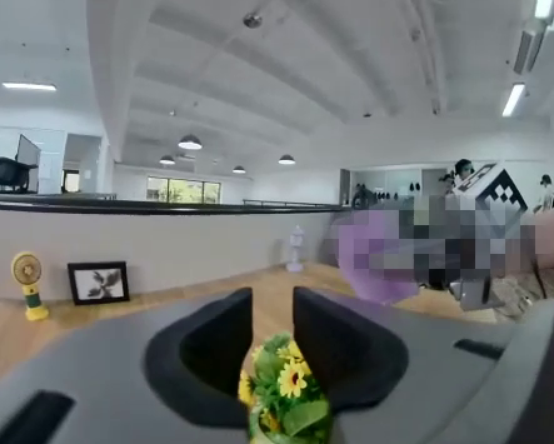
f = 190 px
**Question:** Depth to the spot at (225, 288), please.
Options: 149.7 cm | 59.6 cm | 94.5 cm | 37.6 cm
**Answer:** 59.6 cm

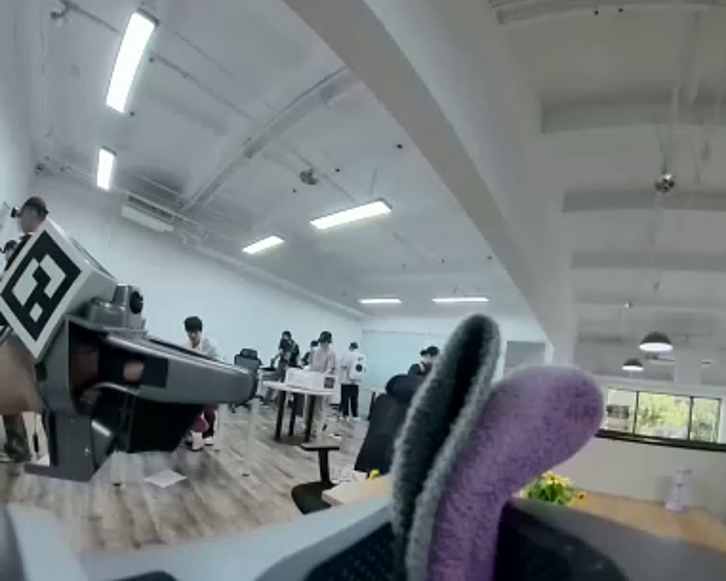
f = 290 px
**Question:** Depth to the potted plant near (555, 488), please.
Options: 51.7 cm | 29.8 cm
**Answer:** 51.7 cm

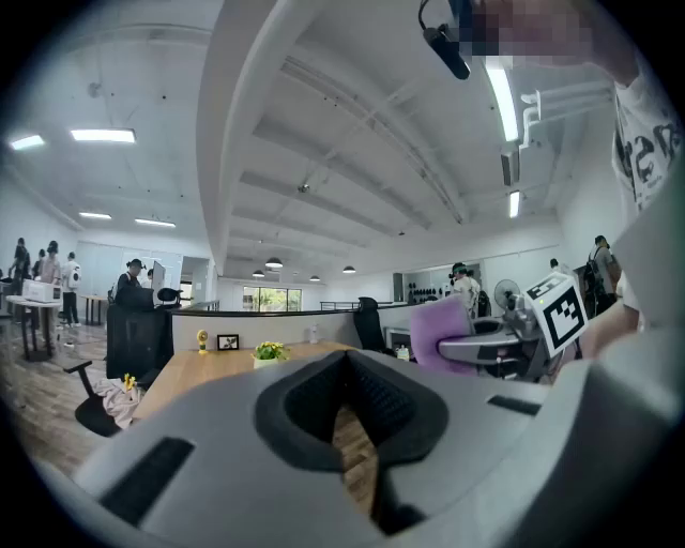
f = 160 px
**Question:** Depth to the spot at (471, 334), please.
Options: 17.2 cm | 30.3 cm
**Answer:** 17.2 cm

